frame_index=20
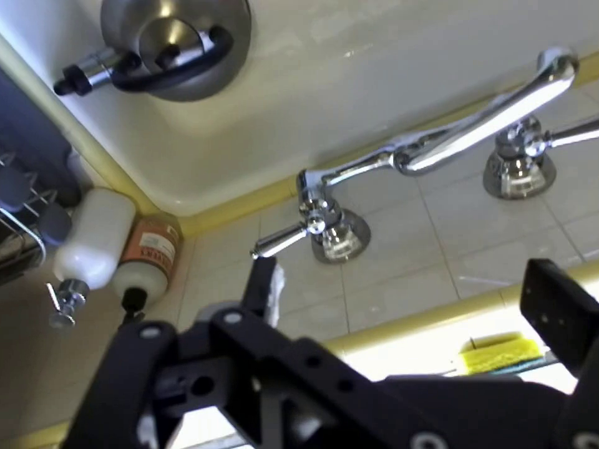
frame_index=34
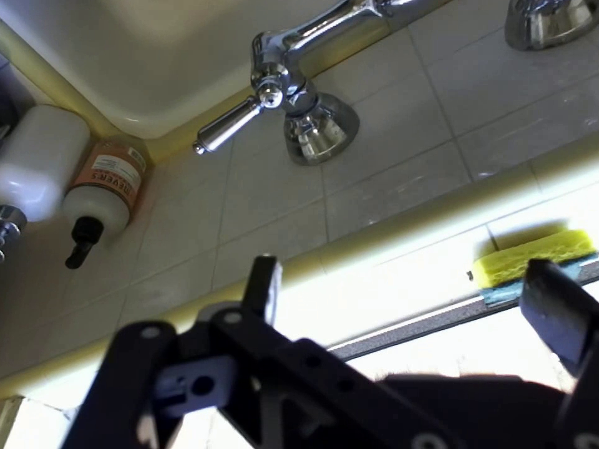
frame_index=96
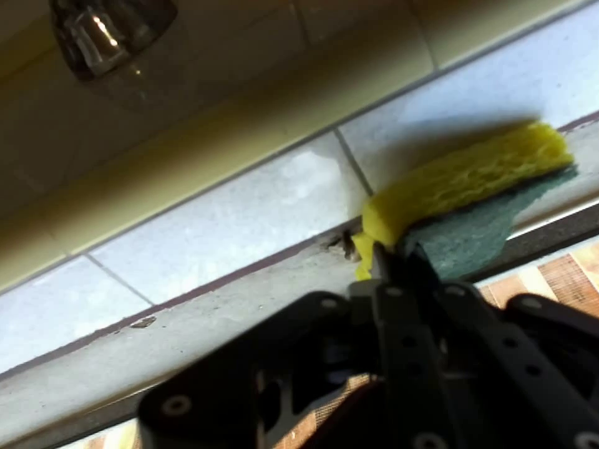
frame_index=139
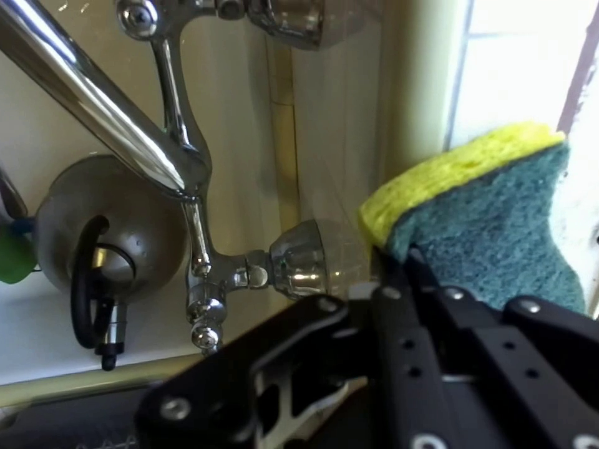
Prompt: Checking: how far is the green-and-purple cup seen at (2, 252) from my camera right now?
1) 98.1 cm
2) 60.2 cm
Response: 2

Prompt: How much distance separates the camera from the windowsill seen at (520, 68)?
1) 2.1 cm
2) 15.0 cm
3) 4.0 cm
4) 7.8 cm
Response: 2

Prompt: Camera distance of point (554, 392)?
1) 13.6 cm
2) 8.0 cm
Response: 2

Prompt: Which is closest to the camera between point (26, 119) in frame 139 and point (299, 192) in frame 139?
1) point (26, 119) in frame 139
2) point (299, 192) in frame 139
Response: 2

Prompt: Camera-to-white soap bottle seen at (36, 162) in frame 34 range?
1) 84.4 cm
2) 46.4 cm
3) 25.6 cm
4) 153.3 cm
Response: 2

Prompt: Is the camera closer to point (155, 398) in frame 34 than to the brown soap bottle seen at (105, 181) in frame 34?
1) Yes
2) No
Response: 1

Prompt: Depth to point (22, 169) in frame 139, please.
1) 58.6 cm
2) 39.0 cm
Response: 1

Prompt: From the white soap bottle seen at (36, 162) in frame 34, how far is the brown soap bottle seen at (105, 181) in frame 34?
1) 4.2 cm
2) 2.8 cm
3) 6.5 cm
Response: 3

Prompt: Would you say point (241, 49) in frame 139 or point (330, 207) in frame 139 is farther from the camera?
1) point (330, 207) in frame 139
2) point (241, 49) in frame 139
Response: 2

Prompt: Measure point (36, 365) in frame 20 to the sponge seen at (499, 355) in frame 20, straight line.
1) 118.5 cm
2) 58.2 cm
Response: 2

